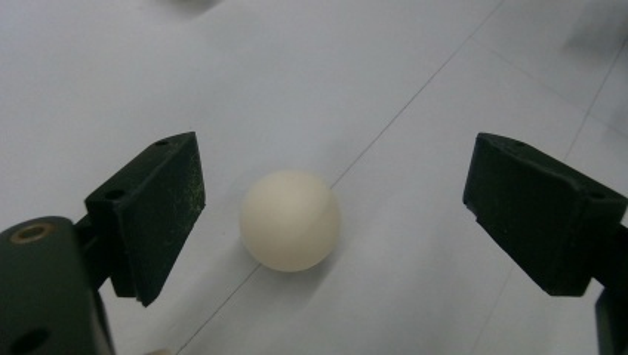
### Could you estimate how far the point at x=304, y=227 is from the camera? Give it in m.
Roughly 0.112 metres.

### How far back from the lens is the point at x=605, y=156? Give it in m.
Maybe 0.196 metres.

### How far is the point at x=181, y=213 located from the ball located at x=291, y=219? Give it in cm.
roughly 3.7 centimetres

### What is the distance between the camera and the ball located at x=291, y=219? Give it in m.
Depth: 0.111 metres.

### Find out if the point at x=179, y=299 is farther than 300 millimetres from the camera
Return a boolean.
false

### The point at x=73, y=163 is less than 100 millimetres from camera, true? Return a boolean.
false

